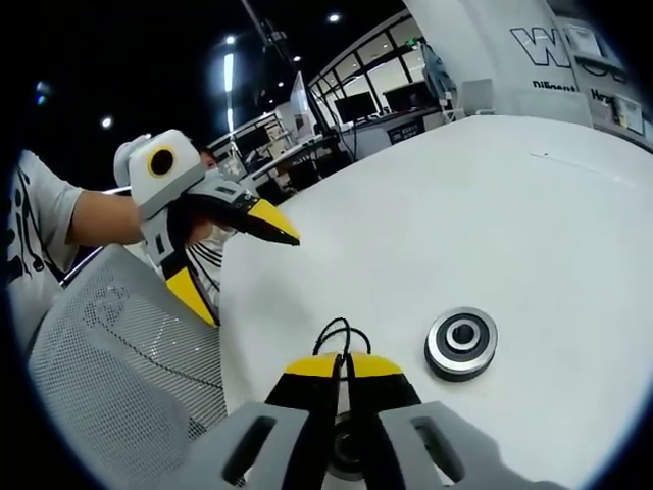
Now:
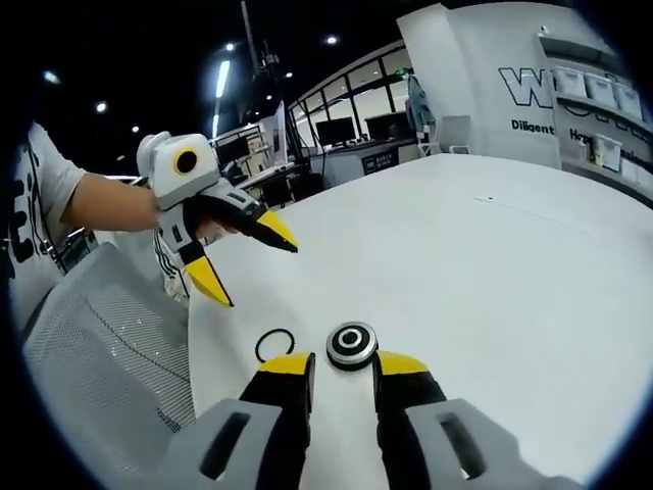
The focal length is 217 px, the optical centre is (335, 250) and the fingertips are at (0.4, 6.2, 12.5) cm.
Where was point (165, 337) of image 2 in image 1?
[192, 343]
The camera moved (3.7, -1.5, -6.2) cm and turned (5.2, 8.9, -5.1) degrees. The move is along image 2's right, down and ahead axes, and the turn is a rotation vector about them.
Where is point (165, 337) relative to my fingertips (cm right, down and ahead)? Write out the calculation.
Match in image 1: (192, 343)
Lens distortion: too large to triangulate
Estimated depth ≈ 21.2 cm
Right of the camera ≈ -23.4 cm
Down from the camera ≈ 11.9 cm
From the fingertips = (right, down, depth) − fingertips = (-23.4, 11.9, 21.2) − (0.4, 6.2, 12.5) = (-23.8, 5.7, 8.7) cm
Is that point where the fingertips would close? no
